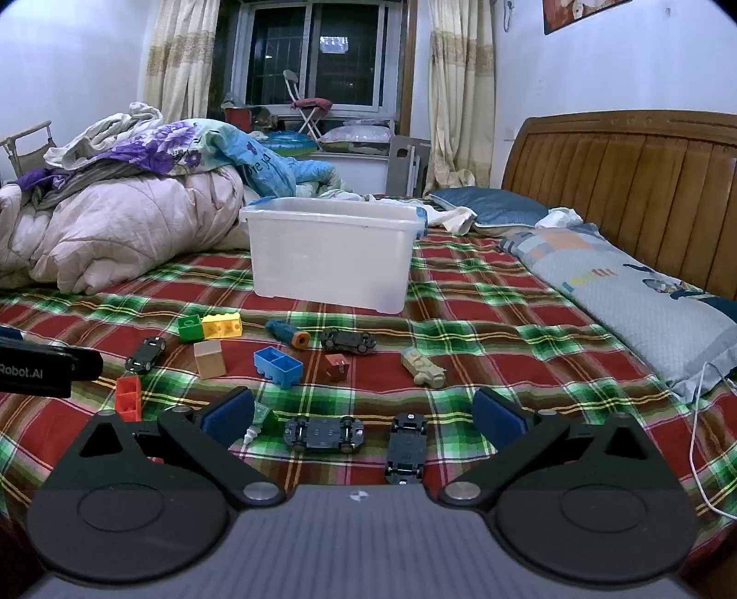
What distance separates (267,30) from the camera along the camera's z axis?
2.30 meters

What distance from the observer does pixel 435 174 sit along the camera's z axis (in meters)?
1.98

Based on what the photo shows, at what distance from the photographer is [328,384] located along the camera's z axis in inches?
13.22

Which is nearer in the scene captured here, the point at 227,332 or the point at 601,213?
the point at 227,332

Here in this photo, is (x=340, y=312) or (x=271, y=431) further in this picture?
(x=340, y=312)

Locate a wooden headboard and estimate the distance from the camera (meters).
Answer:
(645, 184), 0.713 meters

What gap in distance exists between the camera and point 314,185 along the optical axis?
4.789ft

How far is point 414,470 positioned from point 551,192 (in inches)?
54.81

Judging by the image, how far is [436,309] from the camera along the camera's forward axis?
0.52 m

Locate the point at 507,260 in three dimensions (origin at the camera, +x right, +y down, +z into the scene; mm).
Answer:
(367, -120, 819)

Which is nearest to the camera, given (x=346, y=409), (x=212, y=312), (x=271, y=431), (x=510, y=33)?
(x=271, y=431)

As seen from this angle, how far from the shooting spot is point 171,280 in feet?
1.82

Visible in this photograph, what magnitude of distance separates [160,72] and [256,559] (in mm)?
2875

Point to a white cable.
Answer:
(691, 451)

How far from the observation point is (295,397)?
0.31m

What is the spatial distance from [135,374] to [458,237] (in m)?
0.94

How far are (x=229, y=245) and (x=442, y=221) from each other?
0.70m

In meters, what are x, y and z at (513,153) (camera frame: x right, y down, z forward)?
(0.809, -0.833, 1.596)

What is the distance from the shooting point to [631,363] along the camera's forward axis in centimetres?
38.3
